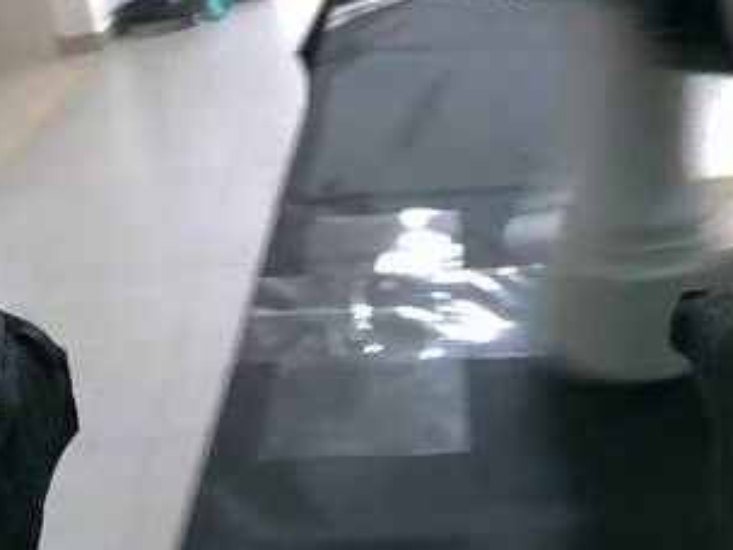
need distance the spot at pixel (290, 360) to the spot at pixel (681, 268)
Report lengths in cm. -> 11.4 centimeters
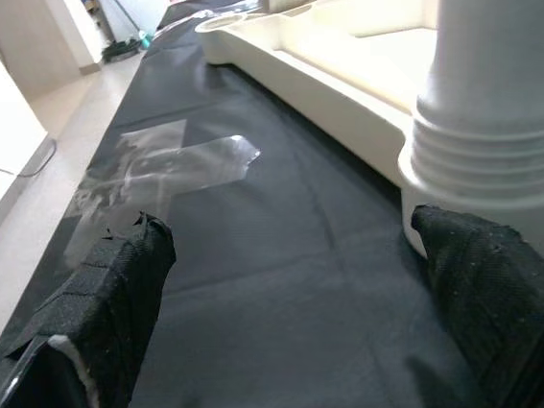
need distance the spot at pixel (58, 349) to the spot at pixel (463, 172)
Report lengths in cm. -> 11.9 centimeters
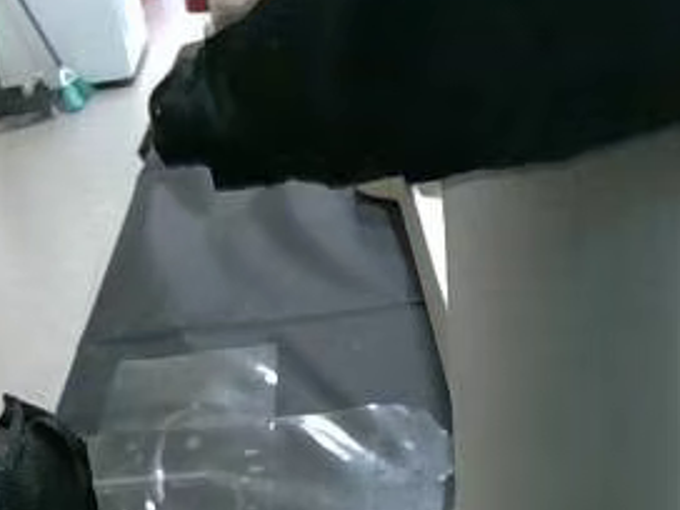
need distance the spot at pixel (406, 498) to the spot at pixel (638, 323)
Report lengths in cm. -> 12.5 centimeters
